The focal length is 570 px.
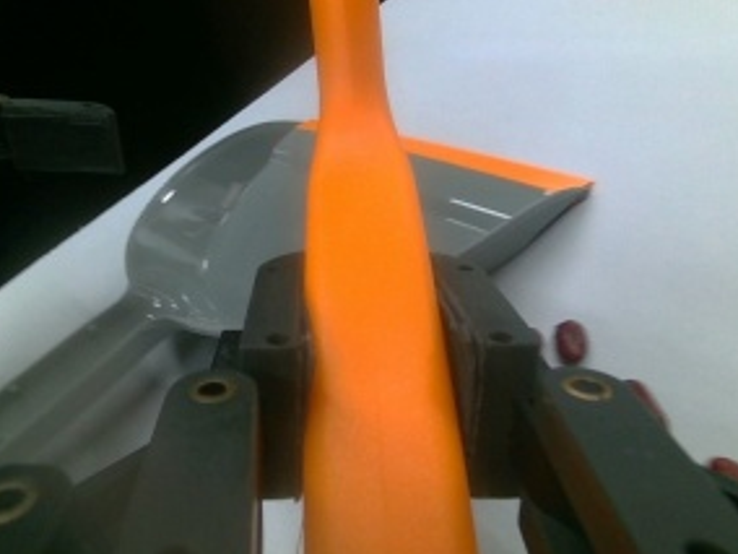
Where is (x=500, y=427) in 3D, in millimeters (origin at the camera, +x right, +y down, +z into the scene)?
(17, 20, 78)

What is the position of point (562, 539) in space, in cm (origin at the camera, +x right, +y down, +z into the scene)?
(2.1, 2.9, 6.5)

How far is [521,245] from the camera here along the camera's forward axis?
206 millimetres

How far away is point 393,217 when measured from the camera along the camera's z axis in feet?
0.294

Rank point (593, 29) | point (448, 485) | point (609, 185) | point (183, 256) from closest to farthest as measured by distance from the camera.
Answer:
point (448, 485)
point (609, 185)
point (183, 256)
point (593, 29)

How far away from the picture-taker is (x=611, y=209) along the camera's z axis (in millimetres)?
212

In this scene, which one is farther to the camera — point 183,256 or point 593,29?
point 593,29

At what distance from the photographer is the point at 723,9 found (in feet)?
0.913

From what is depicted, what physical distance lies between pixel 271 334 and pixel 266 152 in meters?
0.255

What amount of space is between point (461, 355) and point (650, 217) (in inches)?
6.00

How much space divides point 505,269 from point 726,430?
8.2cm

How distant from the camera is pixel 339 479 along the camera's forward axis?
0.229 ft

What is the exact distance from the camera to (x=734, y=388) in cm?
15.4

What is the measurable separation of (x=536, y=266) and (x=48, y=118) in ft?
0.568

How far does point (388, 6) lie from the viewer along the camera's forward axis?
43.6 centimetres

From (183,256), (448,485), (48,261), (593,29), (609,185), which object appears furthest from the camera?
(48,261)

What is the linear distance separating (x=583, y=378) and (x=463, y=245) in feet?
0.483

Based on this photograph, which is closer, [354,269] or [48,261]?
[354,269]

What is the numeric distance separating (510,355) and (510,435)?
12 millimetres

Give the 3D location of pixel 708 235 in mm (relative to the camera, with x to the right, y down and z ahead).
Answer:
(107, -13, 190)

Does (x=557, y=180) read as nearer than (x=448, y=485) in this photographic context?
No

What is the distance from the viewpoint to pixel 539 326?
18.5cm

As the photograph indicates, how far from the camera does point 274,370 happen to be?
0.239 feet
